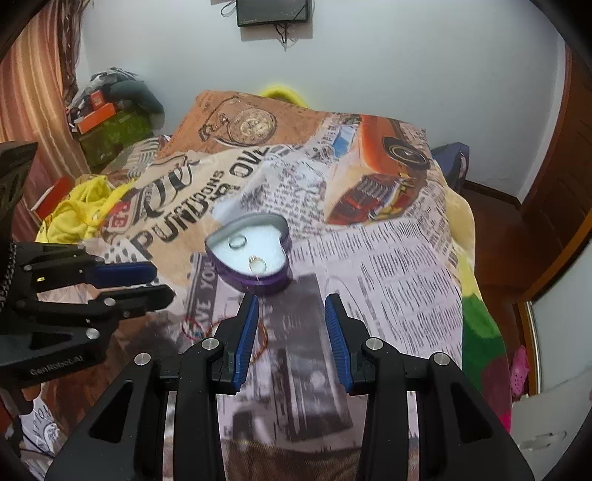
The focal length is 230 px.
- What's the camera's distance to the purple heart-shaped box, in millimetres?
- About 256 millimetres.
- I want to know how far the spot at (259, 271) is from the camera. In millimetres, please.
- Estimated at 236 millimetres.
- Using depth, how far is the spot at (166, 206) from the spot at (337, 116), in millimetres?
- Around 658 millimetres.
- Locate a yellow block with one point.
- There isn't a yellow block in this view.
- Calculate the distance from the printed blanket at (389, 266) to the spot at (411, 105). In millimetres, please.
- 1331 millimetres or so.
